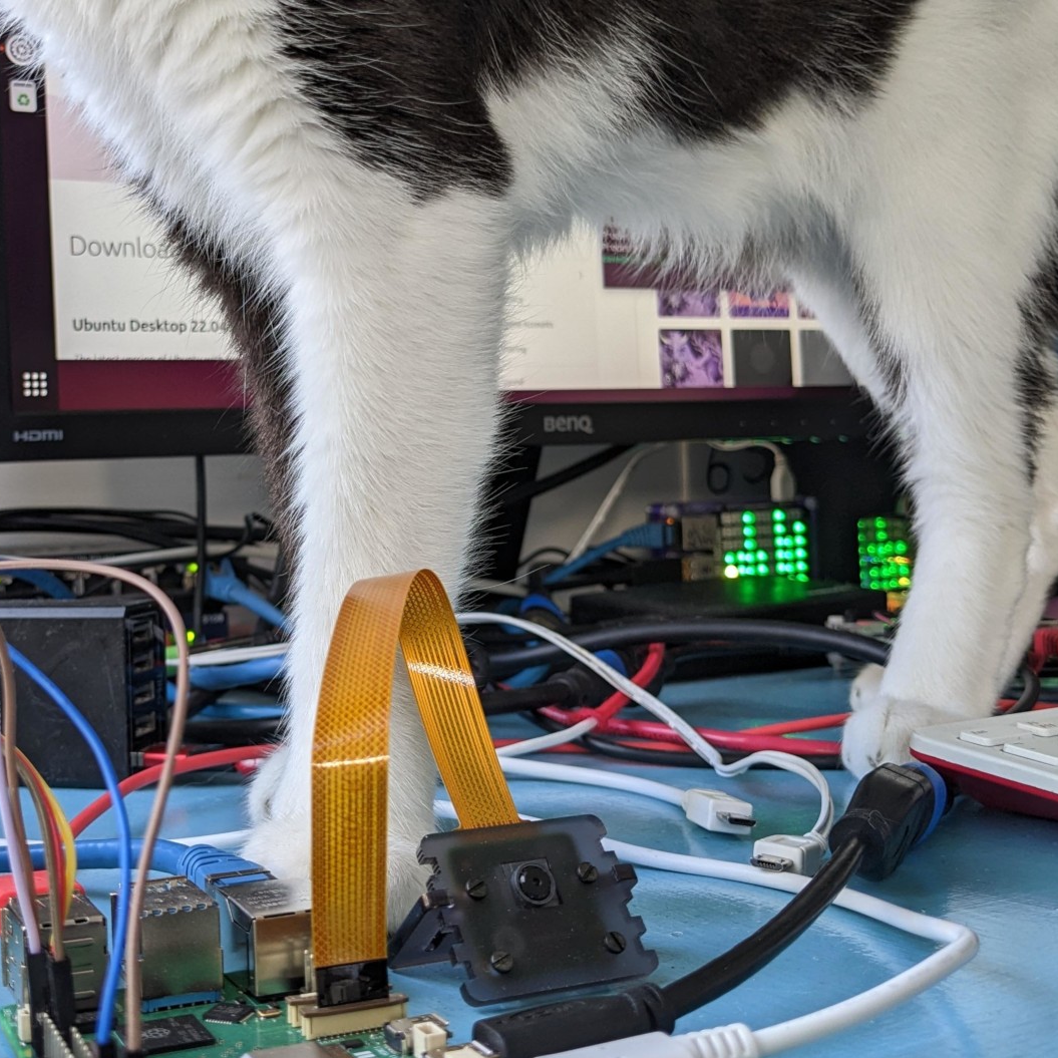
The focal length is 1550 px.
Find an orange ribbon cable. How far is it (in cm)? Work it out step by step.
Location: (367, 752)
Endpoints: (328, 999), (424, 571)
Span in the image = √((424 - 328)² + (999 - 571)²) = 439 px
Actual span ≈ 7.4 cm
Distance from the camera = focal length · actual span / span in the image = 1550 · 7.4 / 439 = 26.1 cm
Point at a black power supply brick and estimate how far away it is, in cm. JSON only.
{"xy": [64, 652], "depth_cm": 41.2}
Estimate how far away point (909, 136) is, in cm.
47.4
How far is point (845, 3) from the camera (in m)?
0.466
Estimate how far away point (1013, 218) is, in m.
0.482
